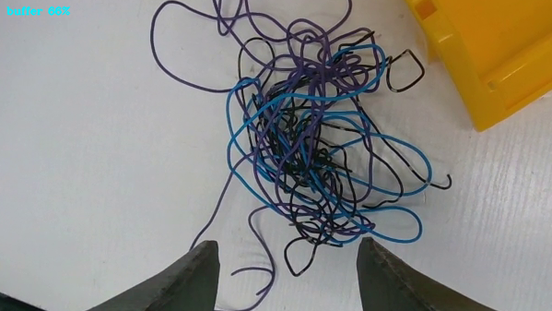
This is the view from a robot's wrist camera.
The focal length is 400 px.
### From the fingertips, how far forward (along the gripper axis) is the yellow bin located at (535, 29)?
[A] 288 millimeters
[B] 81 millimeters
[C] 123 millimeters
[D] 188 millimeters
C

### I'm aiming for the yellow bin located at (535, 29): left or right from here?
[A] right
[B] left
A

